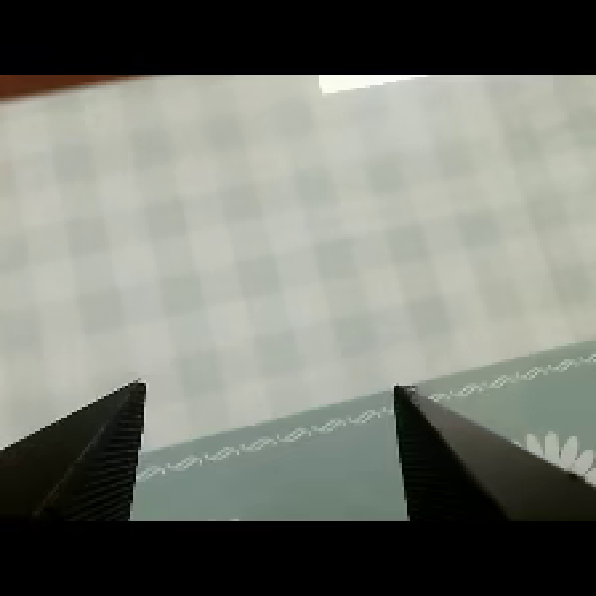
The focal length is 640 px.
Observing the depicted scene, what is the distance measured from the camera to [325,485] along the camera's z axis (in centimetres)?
58.3

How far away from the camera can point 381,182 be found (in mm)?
657

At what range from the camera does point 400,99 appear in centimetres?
68.1

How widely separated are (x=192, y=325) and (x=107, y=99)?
256mm

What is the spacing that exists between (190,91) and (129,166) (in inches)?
4.05

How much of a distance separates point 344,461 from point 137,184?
13.24 inches

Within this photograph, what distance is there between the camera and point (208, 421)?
59.0 cm

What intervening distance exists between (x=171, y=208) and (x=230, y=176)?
0.222 ft

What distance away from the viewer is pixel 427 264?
641 millimetres

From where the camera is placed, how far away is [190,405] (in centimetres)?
59.2

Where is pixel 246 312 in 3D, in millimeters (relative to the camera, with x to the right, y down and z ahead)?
(-30, 4, 616)

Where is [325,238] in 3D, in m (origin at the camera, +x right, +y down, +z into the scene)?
(0.048, -0.070, 0.640)

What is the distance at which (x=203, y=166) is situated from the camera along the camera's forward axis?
0.646 m

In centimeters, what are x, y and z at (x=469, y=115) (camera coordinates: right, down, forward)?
(20.5, -20.6, 68.3)

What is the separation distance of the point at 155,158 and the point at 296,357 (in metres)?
0.246

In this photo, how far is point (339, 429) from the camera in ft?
1.959

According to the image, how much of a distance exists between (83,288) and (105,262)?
0.033 meters

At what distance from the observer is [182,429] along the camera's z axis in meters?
0.586
